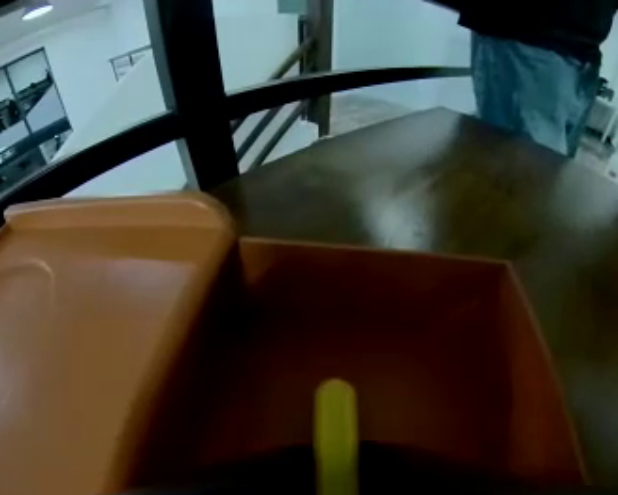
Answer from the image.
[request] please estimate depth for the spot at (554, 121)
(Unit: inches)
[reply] ~17.3 inches.
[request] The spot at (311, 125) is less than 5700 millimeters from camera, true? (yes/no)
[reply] Yes.
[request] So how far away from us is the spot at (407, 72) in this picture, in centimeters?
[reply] ~53.5 centimeters.
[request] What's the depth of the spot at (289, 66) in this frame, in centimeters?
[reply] ~219.7 centimeters.
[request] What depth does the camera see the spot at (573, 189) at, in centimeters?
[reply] ~28.8 centimeters.
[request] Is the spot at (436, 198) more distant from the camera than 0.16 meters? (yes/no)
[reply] Yes.
